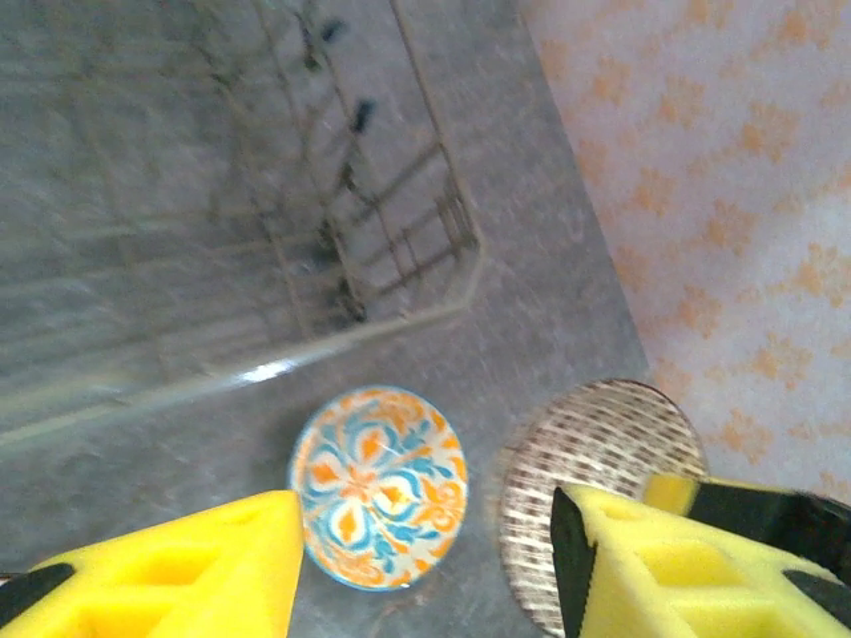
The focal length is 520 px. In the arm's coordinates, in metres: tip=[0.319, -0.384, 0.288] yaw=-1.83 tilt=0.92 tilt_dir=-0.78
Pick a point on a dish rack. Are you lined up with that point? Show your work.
Dish rack: pixel (234, 202)
Going straight down, the gripper lands at: (188, 496)
Offset right in the picture ≈ 0.008 m
Offset up in the picture ≈ 0.202 m
Picture right, in the arm's axes = (cos(yaw), sin(yaw)) = (cos(-1.83), sin(-1.83)) = (-0.256, -0.967)
Picture up, in the arm's axes = (-sin(yaw), cos(yaw)) = (0.967, -0.256)
Move = offset right · picture right + offset up · picture up = 0.008 · (-0.256, -0.967) + 0.202 · (0.967, -0.256) = (0.193, -0.059) m
Goal = tip + move = (0.319, -0.384) + (0.193, -0.059) = (0.512, -0.443) m
Distance to move = √(0.193² + (-0.059)²) = 0.202 m
Lined up (within 0.02 m)? 0.202 ≥ 0.02, so no
